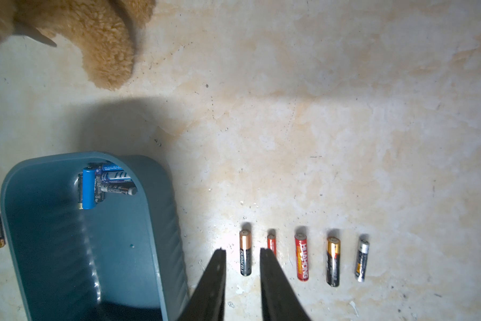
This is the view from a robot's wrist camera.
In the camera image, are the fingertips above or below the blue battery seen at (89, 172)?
below
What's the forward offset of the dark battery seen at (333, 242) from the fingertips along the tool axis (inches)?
3.1
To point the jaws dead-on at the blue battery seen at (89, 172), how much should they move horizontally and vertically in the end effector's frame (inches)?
left by 7.2; down by 1.0
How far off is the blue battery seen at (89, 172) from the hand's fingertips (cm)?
22.3
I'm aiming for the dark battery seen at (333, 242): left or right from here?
right
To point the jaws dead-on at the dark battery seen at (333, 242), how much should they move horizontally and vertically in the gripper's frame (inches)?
right by 4.1; down by 3.1
